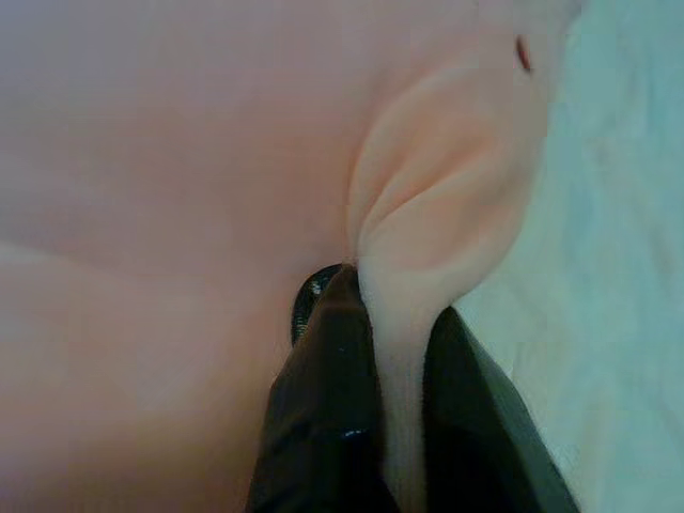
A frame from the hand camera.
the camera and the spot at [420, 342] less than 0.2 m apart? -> yes
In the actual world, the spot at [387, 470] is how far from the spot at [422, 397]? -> 0.011 m
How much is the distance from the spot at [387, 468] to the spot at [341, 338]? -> 0.019 m
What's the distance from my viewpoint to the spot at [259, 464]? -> 0.061 m
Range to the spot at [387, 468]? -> 0.061 m
